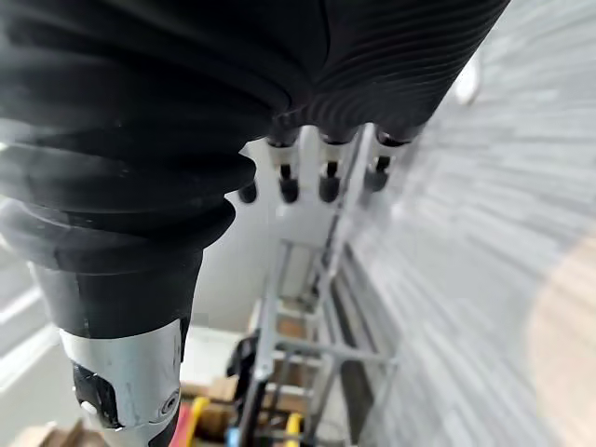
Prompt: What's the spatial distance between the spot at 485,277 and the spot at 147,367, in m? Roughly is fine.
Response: 1.11 meters or so.

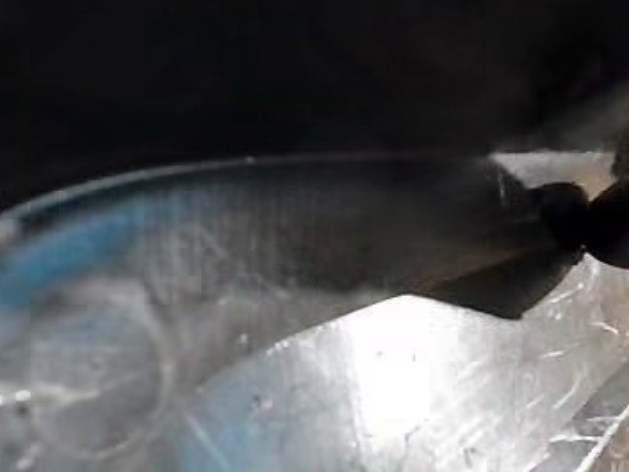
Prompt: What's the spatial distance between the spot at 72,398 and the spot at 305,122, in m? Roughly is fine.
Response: 0.06 meters or so.

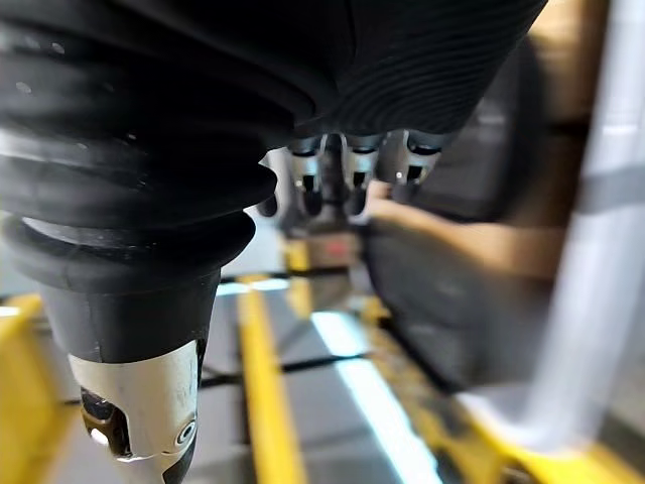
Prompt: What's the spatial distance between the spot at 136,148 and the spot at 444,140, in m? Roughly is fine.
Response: 0.11 meters or so.

